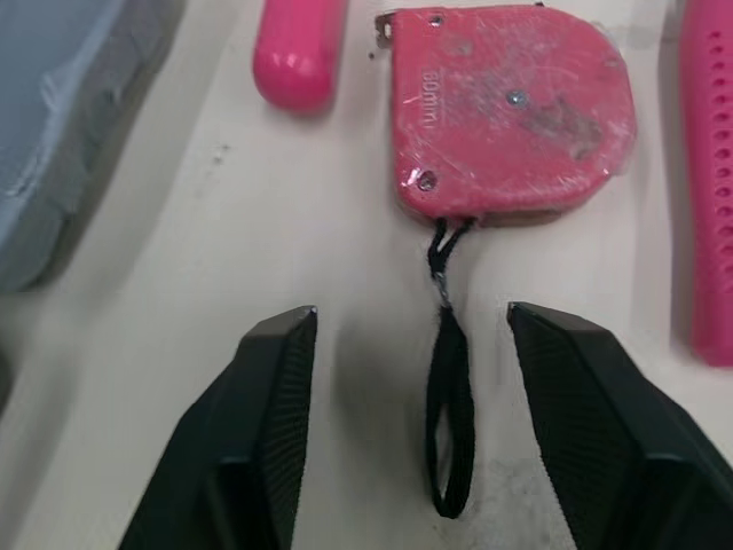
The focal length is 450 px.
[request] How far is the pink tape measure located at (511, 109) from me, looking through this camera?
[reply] It's roughly 0.113 m from the lens.
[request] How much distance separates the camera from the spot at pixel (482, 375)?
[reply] About 0.108 m from the camera.
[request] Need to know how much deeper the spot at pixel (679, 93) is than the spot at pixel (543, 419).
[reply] That's about 0.032 m.
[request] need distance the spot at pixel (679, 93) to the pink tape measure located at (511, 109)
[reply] That's roughly 0.055 m.
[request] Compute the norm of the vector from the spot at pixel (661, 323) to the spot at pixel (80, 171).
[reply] Close to 0.154 m.
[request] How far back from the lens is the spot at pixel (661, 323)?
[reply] 0.109 m from the camera.
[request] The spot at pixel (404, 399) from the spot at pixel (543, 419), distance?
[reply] They're about 0.031 m apart.
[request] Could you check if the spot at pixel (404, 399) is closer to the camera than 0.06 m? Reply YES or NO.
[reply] NO.
